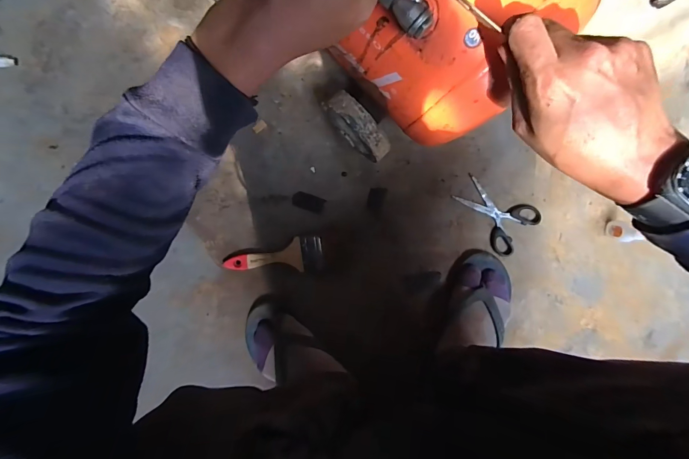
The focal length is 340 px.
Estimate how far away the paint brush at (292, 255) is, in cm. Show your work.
Opposite edges: (222, 260), (324, 260)
Real size parallel to the image plane: about 16.6 cm
Size in pixels = 324 - 222 = 102 px
Distance from the camera = focal length * real size / size in pixels = 340 * 16.6 / 102 = 55.3 cm
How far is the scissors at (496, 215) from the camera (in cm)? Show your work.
Opposite edges: (452, 195), (513, 250)
Real size parallel to the image plane: about 13.8 cm
Size in pixels = sqrt((513 - 452)^2 + (250 - 195)^2) = 82 px
Distance from the camera = focal length * real size / size in pixels = 340 * 13.8 / 82 = 57.2 cm
